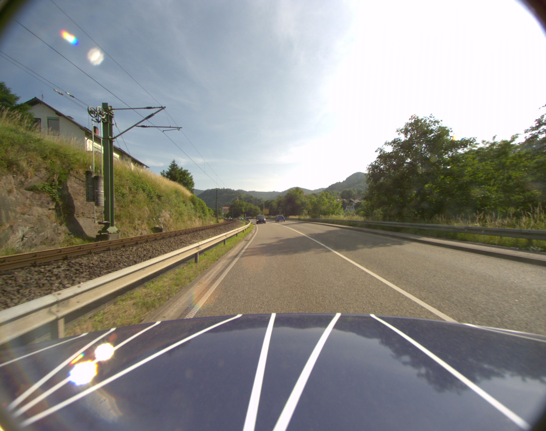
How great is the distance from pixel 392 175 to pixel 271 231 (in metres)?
12.0

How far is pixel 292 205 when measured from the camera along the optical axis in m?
57.5

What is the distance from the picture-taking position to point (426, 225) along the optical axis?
1040cm

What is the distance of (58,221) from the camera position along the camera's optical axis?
9124 mm

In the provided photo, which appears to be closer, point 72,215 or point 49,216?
point 49,216

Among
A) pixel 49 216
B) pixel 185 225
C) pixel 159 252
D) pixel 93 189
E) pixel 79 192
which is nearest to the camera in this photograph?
pixel 159 252

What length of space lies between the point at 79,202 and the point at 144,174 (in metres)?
7.97

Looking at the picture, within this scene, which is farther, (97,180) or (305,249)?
(97,180)

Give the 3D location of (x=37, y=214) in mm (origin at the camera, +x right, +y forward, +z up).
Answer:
(-10322, 8378, 153)

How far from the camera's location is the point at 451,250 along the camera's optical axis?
7.04 metres

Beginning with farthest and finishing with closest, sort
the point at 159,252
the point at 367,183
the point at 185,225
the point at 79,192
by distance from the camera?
the point at 185,225
the point at 367,183
the point at 79,192
the point at 159,252

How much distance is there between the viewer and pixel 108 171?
10806 millimetres

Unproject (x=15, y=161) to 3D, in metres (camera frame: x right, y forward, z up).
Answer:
(-10.23, 7.59, 2.22)

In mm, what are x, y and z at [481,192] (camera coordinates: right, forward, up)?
(15107, 13977, 1835)

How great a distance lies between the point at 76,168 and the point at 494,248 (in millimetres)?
19606

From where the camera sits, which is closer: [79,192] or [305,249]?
[305,249]

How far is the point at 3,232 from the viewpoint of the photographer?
23.2ft

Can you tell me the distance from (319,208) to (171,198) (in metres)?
22.7

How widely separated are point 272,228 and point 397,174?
15.4 meters

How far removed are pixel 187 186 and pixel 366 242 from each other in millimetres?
48570

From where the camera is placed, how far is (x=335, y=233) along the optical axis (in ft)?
48.4

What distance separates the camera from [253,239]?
46.1ft

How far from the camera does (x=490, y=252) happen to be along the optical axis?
6192mm
